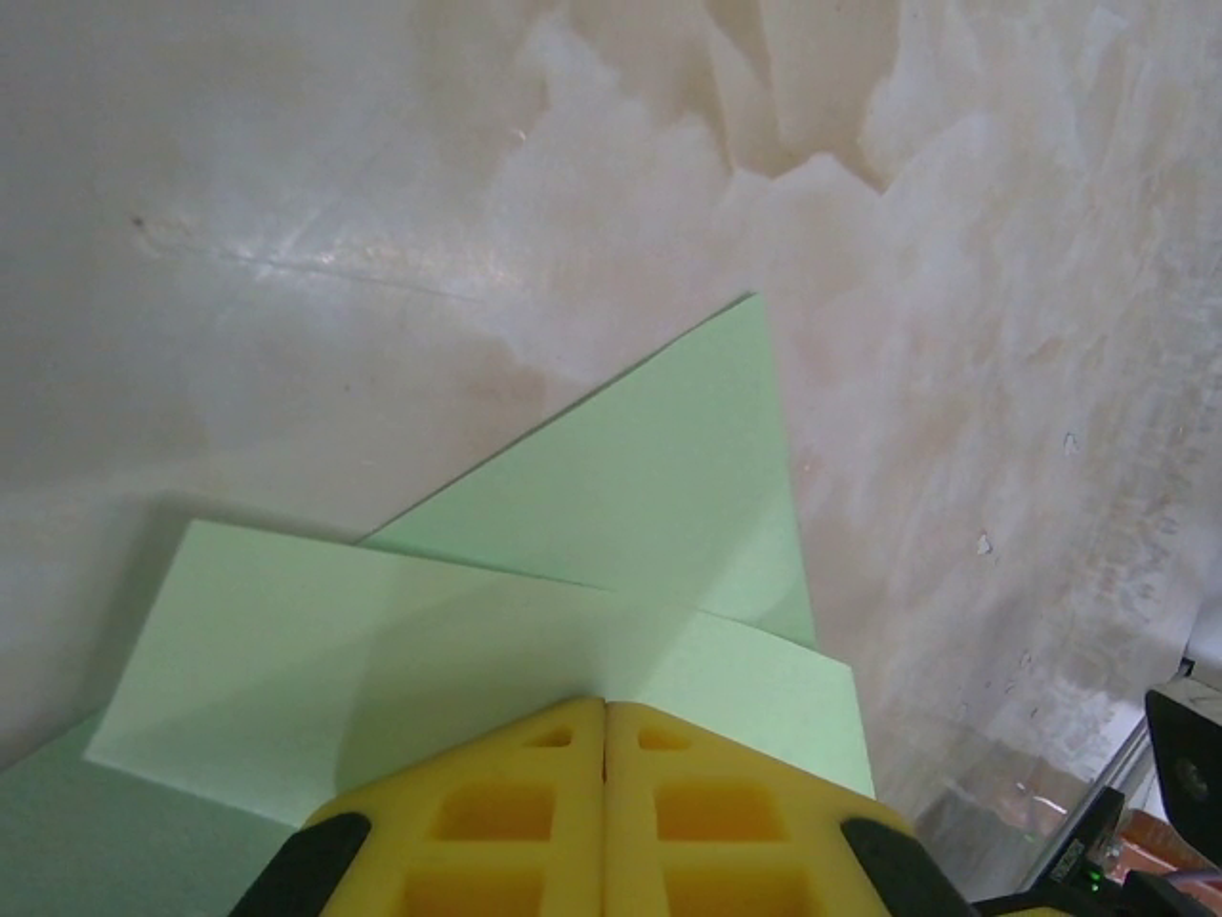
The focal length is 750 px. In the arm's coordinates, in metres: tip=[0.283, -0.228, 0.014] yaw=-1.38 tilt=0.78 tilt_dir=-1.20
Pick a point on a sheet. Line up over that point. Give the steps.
Sheet: pixel (573, 575)
Where the gripper would land: (595, 732)
Offset right in the picture ~ -0.004 m
Offset up in the picture ~ 0.023 m
Picture right, in the arm's axes = (cos(yaw), sin(yaw)) = (cos(-1.38), sin(-1.38)) = (0.190, -0.982)
Picture up, in the arm's axes = (-sin(yaw), cos(yaw)) = (0.982, 0.190)
Move = offset right * picture right + offset up * picture up = -0.004 * (0.190, -0.982) + 0.023 * (0.982, 0.190) = (0.022, 0.008) m
Goal = tip + move = (0.283, -0.228) + (0.022, 0.008) = (0.305, -0.220) m
Distance to move = sqrt(0.022**2 + 0.008**2) = 0.023 m
Lined up before moving (within 0.02 m)? 0.023 >= 0.02, so no
